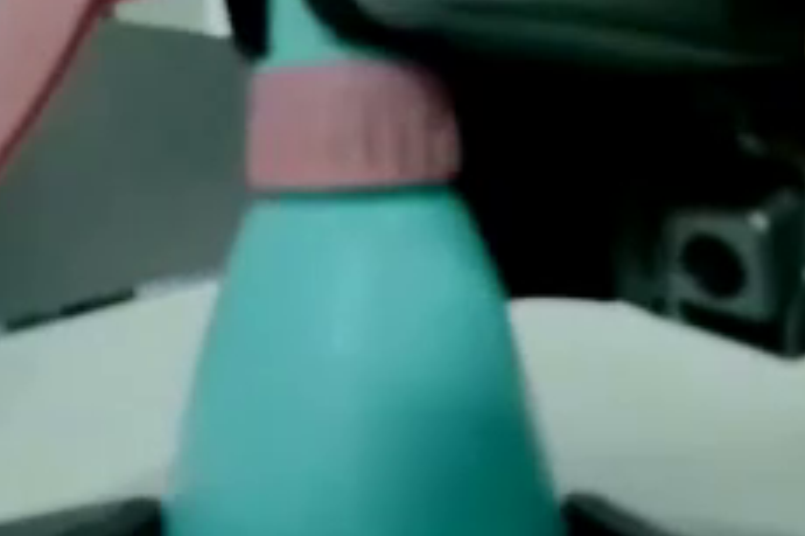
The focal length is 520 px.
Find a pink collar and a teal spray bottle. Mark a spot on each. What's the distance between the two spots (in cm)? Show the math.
Pink collar: at (358, 124), depth ~ 8.1 cm
Teal spray bottle: at (358, 506), depth ~ 5.5 cm
Offset across the image ~ 4.8 cm
Depth offset = 8.1 - 5.5 = 2.6 cm
Straight-line distance = sqrt(offset across the image**2 + depth offset**2) = sqrt(4.8**2 + 2.6**2) = 5.5 cm
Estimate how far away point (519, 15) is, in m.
0.070
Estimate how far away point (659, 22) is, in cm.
7.1
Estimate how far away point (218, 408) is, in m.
0.067
